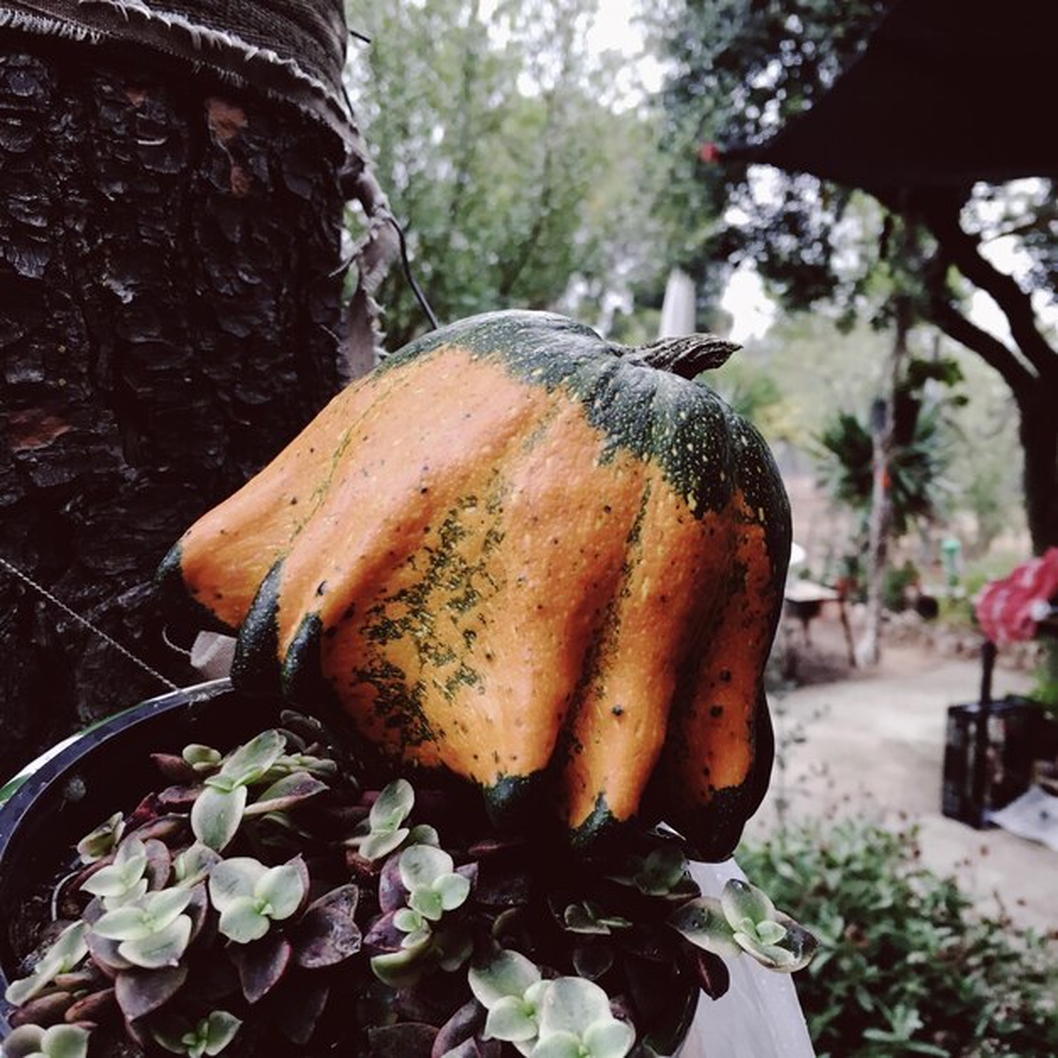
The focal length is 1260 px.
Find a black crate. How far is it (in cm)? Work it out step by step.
Location: (998, 758)
Endpoints: (957, 818), (1021, 698)
Size in the image = √((1021 - 957)² + (818 - 698)²) = 136 px
Real size ≈ 41.5 cm
Depth = focal length × real size / size in the image = 1260 × 41.5 / 136 = 384.5 cm
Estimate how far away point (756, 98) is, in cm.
521.8
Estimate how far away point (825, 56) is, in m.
5.022
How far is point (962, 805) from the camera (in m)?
3.828
